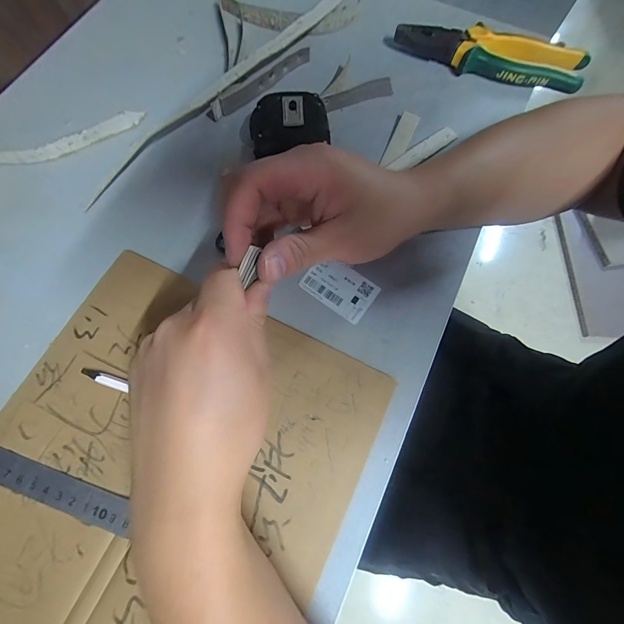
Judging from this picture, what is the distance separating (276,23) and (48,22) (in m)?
0.242

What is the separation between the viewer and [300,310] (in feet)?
0.876

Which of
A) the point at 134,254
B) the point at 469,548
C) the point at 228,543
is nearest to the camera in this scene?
the point at 228,543

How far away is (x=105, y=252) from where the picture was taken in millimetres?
279

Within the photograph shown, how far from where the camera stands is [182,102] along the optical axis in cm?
31.8

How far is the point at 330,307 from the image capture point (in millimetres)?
269

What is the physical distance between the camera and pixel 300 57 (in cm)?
34.1

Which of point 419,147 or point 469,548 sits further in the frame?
point 469,548

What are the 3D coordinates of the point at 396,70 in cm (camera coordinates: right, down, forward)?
(9.4, -26.9, 35.9)

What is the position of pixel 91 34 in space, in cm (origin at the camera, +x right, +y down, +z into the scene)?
(-25.0, -31.6, 36.7)

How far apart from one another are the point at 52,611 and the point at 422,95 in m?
0.513

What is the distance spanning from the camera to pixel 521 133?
0.257 metres

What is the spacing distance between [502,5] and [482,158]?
30.1cm

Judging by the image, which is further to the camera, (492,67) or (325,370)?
(492,67)

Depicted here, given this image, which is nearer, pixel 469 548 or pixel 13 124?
pixel 13 124

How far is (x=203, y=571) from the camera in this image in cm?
13.7

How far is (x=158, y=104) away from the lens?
1.078 ft

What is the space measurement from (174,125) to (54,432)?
271 mm

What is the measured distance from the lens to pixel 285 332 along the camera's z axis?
25.6cm

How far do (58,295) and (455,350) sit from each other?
492 millimetres

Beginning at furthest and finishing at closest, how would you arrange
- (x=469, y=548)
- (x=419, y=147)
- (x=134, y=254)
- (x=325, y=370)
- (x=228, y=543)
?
(x=469, y=548) → (x=419, y=147) → (x=134, y=254) → (x=325, y=370) → (x=228, y=543)

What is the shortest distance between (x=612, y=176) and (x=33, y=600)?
506 millimetres

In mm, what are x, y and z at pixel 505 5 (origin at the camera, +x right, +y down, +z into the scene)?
(228, -362, 381)
